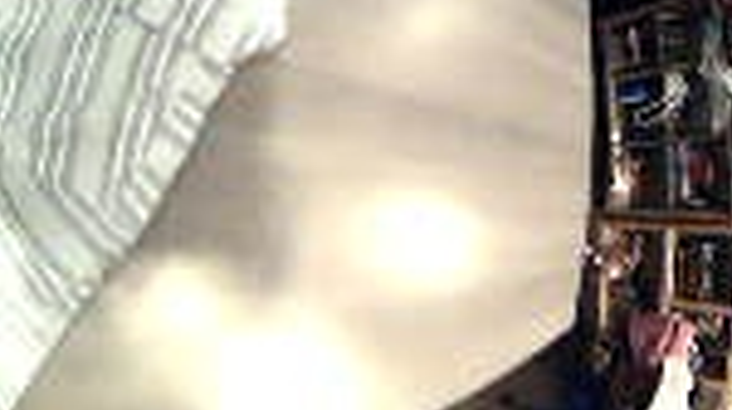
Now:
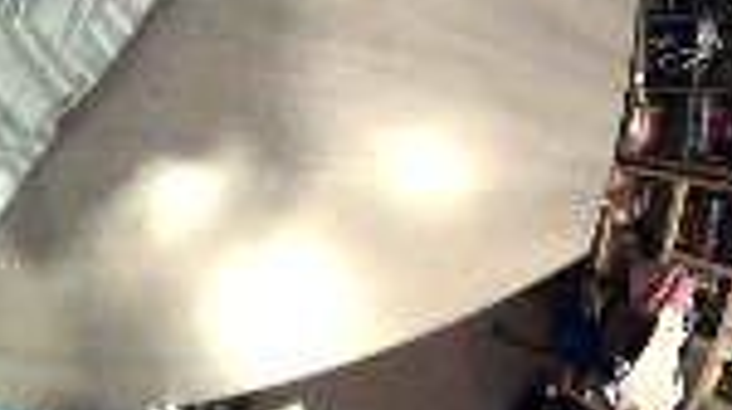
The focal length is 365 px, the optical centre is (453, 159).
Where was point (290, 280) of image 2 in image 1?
[305, 380]
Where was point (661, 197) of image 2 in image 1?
[651, 249]
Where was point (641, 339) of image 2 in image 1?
[649, 391]
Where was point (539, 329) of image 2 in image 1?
[548, 396]
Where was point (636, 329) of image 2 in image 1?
[643, 382]
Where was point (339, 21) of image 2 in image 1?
[330, 164]
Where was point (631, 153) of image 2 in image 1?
[618, 208]
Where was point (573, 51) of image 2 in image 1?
[536, 147]
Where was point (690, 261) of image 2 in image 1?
[688, 306]
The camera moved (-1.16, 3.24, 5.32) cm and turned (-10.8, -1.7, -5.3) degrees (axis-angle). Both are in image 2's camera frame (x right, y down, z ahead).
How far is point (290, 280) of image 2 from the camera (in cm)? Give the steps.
In image 1: (305, 380)
Lens distortion: too large to triangulate
Depth by eye ≈ 24.6 cm
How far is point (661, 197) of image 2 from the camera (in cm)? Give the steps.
In image 1: (651, 249)
Lens distortion: too large to triangulate
Depth by eye ≈ 194.5 cm
